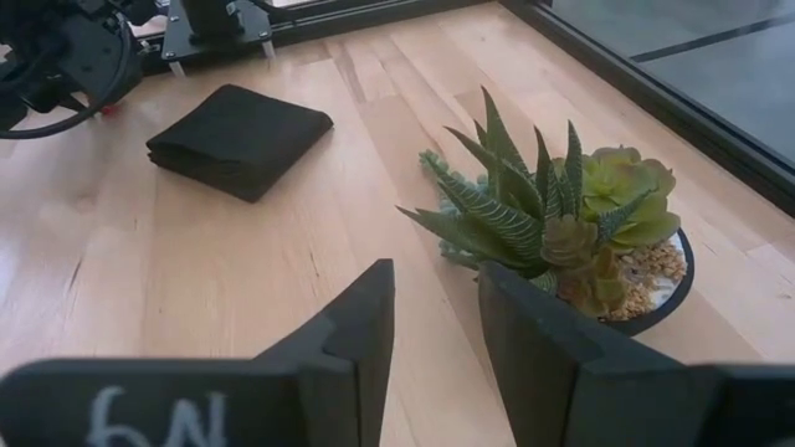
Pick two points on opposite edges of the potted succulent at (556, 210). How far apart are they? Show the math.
True size ≈ 19.4 cm
Edges: (421, 155), (693, 267)
Size in pixels = sqrt((693 - 421)^2 + (267 - 155)^2) = 294 px
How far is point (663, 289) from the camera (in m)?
0.178
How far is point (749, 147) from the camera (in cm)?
29.4
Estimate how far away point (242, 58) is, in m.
0.478
